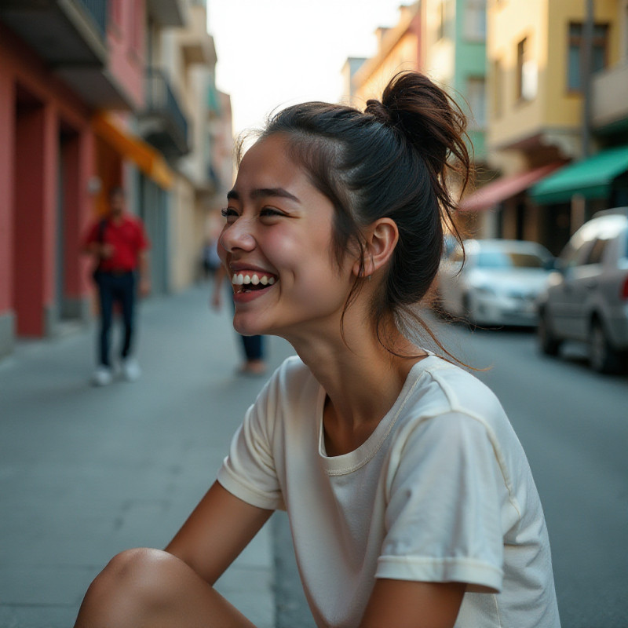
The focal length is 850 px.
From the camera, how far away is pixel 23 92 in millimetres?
11758

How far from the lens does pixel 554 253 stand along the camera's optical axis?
84.4 feet

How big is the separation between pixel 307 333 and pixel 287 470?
333 millimetres

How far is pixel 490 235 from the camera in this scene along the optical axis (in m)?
30.7

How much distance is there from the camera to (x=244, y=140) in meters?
2.28

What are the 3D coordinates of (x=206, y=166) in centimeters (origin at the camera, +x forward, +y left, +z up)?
(4353, 553, 754)

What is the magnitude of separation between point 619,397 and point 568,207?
57.2 feet

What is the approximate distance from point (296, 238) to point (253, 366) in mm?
7579

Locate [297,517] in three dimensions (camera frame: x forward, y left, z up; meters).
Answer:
(1.94, 0.04, -0.47)

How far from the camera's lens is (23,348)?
10891 millimetres

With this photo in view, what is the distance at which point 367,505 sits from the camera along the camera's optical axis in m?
1.73

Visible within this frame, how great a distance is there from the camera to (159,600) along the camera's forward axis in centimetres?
185

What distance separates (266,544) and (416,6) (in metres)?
41.1

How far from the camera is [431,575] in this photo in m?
1.39

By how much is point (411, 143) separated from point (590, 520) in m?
3.16

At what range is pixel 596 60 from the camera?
22453 mm

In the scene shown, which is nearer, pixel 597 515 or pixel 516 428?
pixel 597 515

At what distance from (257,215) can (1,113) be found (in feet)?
30.6

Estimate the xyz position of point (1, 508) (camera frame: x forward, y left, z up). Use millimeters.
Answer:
(4246, 1563, -971)

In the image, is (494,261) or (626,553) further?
(494,261)

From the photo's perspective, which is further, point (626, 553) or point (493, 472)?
point (626, 553)

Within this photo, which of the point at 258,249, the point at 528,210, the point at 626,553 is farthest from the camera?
the point at 528,210

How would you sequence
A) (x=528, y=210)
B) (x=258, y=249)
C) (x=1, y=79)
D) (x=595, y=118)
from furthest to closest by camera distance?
(x=528, y=210) → (x=595, y=118) → (x=1, y=79) → (x=258, y=249)
